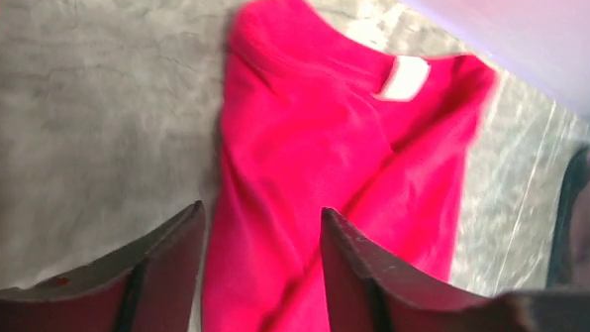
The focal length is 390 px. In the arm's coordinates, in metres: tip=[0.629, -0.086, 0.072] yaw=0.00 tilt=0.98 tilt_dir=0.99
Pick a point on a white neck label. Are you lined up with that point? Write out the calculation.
White neck label: at (407, 79)
Going straight down, the gripper lands at: (208, 198)
Error right in the image ~ 0.126 m
Error up in the image ~ 0.062 m
Image right, in the arm's axes = (cos(yaw), sin(yaw)) = (cos(0.00), sin(0.00)) = (1.000, 0.000)
Image up, in the arm's axes = (-sin(yaw), cos(yaw)) = (0.000, 1.000)
Move = error right * image right + error up * image up = 0.126 * (1.000, 0.000) + 0.062 * (0.000, 1.000) = (0.126, 0.062) m
New position = tip + move = (0.629, -0.086) + (0.126, 0.062) = (0.755, -0.024) m
Distance to move = sqrt(0.126**2 + 0.062**2) = 0.140 m
Lined up (within 0.02 m)? 0.140 >= 0.02, so no
